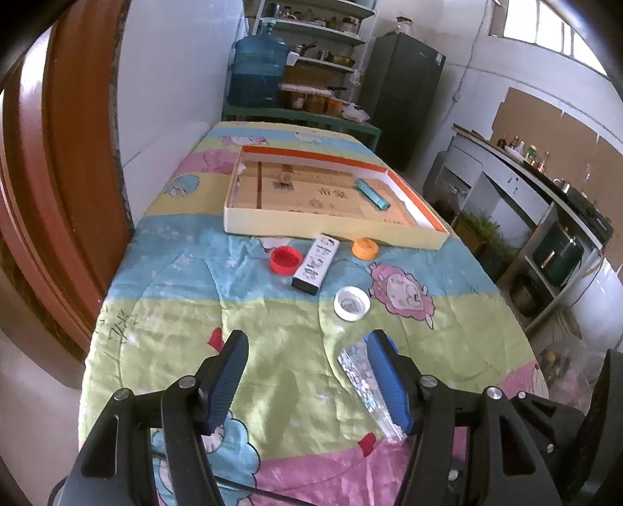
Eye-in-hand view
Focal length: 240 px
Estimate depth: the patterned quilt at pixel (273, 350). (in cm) Approx. 16.7 cm.
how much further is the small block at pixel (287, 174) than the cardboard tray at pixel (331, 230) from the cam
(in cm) Approx. 8.4 cm.
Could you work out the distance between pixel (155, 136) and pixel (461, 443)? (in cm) Approx. 47.9 cm.
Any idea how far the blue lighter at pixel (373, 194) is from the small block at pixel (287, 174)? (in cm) Approx. 14.2 cm.
